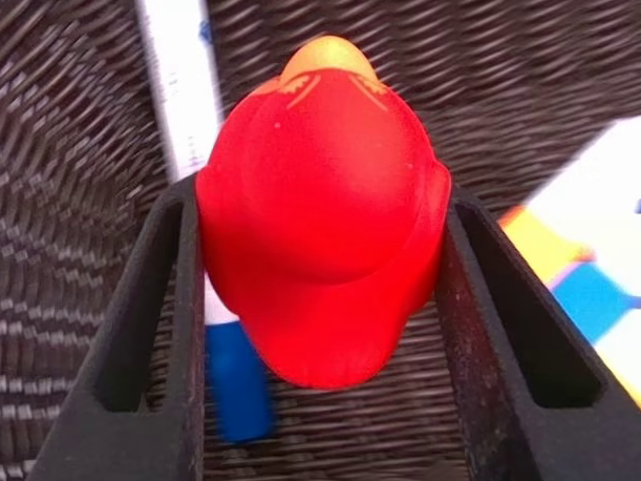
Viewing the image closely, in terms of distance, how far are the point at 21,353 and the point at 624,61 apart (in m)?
0.227

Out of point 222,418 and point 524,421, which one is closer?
point 524,421

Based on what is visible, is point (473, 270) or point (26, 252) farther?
point (26, 252)

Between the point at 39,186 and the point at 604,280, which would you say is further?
the point at 39,186

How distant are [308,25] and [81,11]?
0.237ft

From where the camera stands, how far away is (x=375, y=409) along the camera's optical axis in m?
0.224

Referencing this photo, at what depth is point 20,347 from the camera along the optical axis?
18.8 cm

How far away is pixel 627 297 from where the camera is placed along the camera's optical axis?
167mm

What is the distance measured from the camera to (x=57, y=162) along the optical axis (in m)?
0.220

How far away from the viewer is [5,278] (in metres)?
0.187

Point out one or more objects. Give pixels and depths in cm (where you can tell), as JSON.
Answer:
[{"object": "red duck", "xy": [324, 217]}, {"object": "marker", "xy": [178, 70], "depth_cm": 18.3}]

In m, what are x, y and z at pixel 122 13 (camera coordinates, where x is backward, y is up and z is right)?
(-0.205, 0.071, -0.063)

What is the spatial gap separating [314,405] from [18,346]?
3.79 inches

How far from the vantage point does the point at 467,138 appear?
0.252m

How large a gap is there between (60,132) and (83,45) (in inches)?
1.21

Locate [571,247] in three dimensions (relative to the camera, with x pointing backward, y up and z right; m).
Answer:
(-0.172, -0.002, 0.061)

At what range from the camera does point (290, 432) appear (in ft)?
0.742

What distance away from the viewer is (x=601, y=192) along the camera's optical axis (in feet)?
0.575
